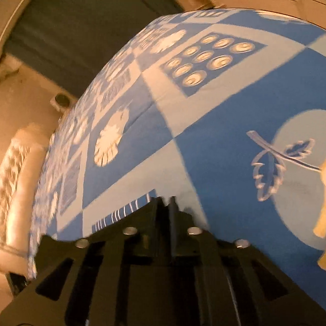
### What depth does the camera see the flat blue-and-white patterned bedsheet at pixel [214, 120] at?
Roughly 13.5 cm.

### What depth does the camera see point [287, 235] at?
Roughly 6.2 cm.

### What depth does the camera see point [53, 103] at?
Roughly 229.0 cm.

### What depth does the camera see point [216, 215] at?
Roughly 10.1 cm.

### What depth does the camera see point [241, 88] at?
Roughly 12.5 cm.

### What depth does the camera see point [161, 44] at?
Roughly 34.1 cm.

